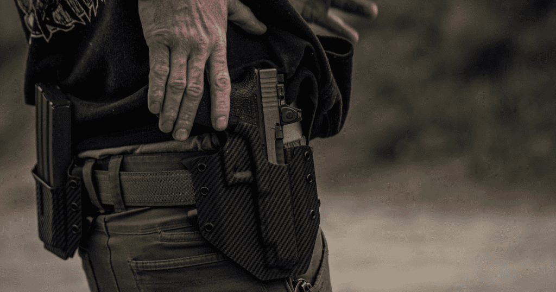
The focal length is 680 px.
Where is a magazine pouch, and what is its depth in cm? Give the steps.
Location: (56, 173)
Edges: (50, 87), (63, 259)
Size in the image = sqrt((63 - 50)^2 + (259 - 87)^2) = 172 px
Physical size ≈ 20.0 cm
Depth = focal length * physical size / size in the image = 680 * 20.0 / 172 = 79.1 cm
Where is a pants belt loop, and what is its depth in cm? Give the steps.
Location: (115, 183)
Edges: (113, 156), (118, 211)
Size in the image = sqrt((118 - 113)^2 + (211 - 156)^2) = 55 px
Physical size ≈ 6.1 cm
Depth = focal length * physical size / size in the image = 680 * 6.1 / 55 = 75.4 cm
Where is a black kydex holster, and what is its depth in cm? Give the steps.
Location: (257, 197)
Edges: (232, 90), (280, 277)
Size in the image = sqrt((280 - 232)^2 + (277 - 90)^2) = 193 px
Physical size ≈ 20.7 cm
Depth = focal length * physical size / size in the image = 680 * 20.7 / 193 = 72.9 cm
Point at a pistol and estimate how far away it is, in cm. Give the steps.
Location: (274, 113)
Edges: (271, 69), (277, 163)
Size in the image = sqrt((277 - 271)^2 + (163 - 69)^2) = 94 px
Physical size ≈ 10.3 cm
Depth = focal length * physical size / size in the image = 680 * 10.3 / 94 = 74.5 cm
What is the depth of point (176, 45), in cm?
67.8
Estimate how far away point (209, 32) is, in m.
0.69
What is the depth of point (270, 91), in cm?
73.8
